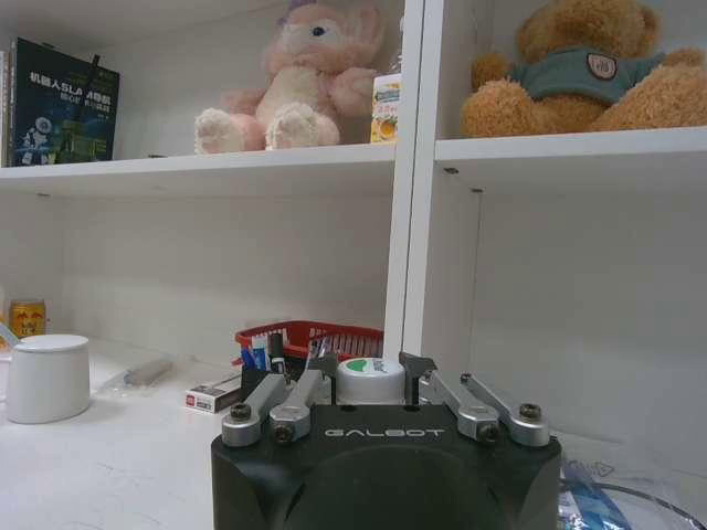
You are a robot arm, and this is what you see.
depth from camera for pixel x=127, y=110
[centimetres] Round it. 95cm, roughly.
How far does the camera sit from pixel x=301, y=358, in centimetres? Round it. The camera is 52cm from pixel x=301, y=358.
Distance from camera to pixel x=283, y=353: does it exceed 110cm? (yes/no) No
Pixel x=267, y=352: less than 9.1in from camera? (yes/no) No
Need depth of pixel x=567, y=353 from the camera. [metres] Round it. The camera is 0.56m from pixel x=567, y=353.
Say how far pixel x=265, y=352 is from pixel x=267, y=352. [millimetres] Around 12mm.
